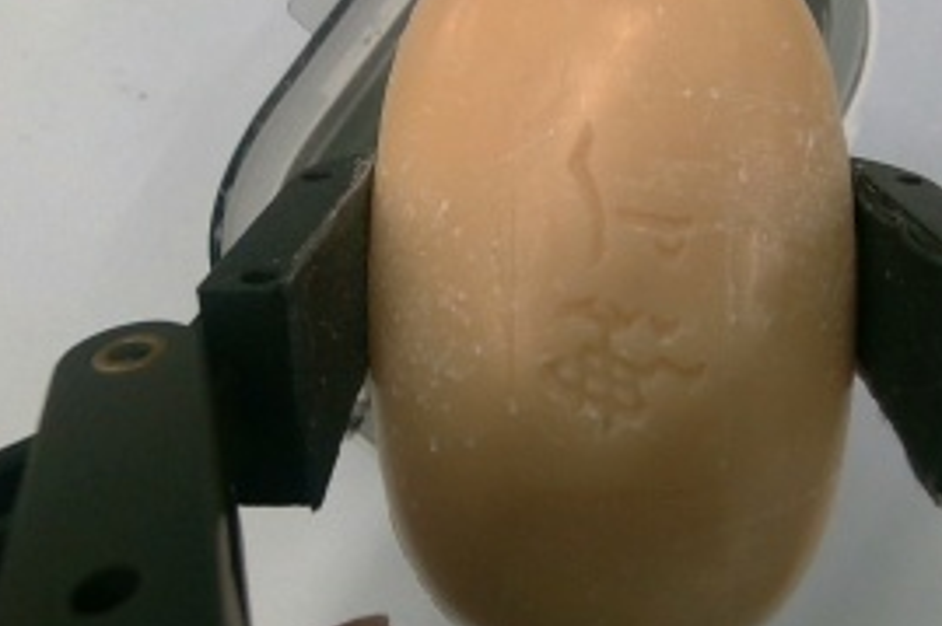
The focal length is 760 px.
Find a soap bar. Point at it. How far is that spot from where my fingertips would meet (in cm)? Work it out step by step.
Where the fingertips would meet: pixel (590, 194), depth ≈ 10.8 cm
Soap bar: pixel (614, 253), depth ≈ 7.6 cm
Ahead = object depth - fingertip depth = 7.6 - 10.8 = -3.2 cm
Right of the fingertips ≈ 0.1 cm
Down from the fingertips ≈ 0.7 cm
Total distance = √(ahead² + right² + down²) = √((-3.2)² + 0.1² + 0.7²) = 3.3 cm
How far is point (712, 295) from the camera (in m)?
0.077
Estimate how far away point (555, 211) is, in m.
0.076
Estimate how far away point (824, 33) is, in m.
0.131
